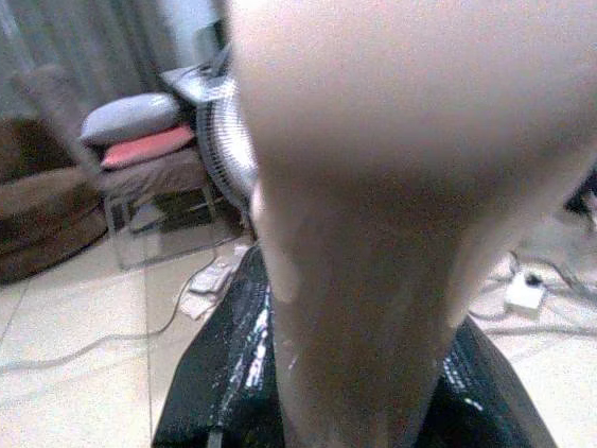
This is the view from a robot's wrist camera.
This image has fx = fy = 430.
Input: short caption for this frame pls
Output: Blurry close-up blocking a cluttered room view
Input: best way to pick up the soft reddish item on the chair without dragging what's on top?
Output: lift the grey one off first
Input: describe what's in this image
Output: A blurry pale, skin-toned shape fills the middle of the view in front of shiny black gripper parts, with a chair holding stacked cushions, a round fan-like grille and cables on a tiled floor behind it.
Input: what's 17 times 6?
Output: 102
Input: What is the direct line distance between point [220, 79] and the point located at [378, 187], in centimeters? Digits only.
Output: 88.1
